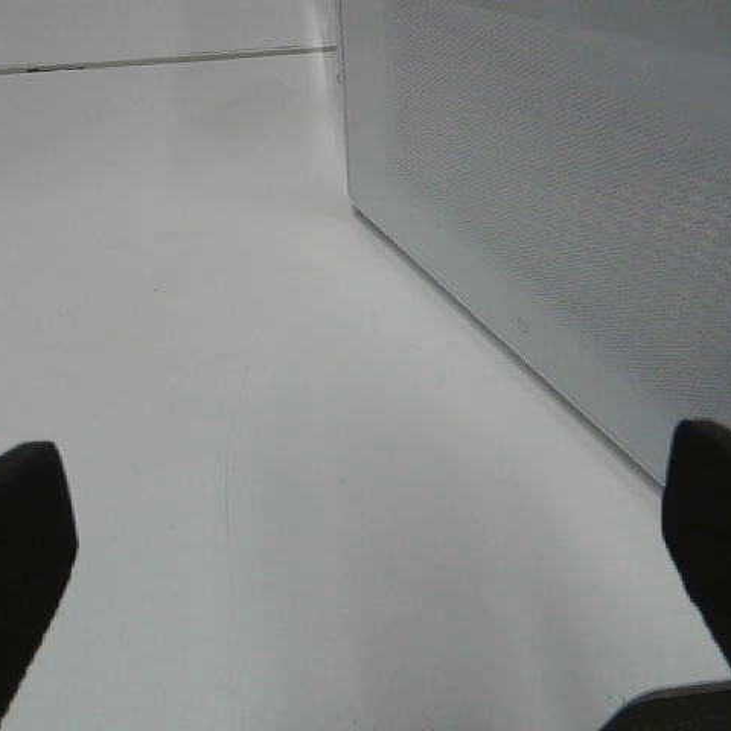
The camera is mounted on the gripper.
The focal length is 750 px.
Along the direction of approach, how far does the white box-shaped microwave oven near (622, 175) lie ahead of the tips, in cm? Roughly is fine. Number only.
22
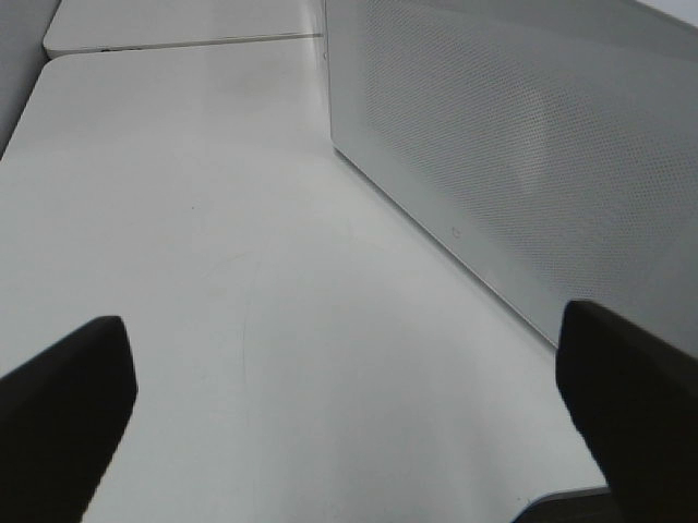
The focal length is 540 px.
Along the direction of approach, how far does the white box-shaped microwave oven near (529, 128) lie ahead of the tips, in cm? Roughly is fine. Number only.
22
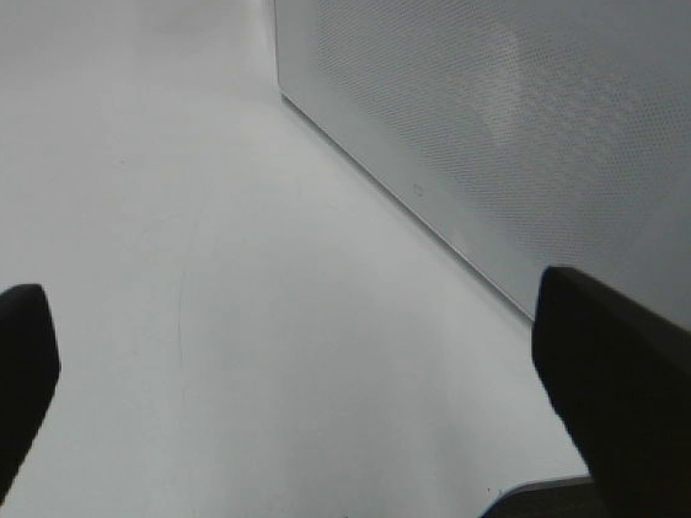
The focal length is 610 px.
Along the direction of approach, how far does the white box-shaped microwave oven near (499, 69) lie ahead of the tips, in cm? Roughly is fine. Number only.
22
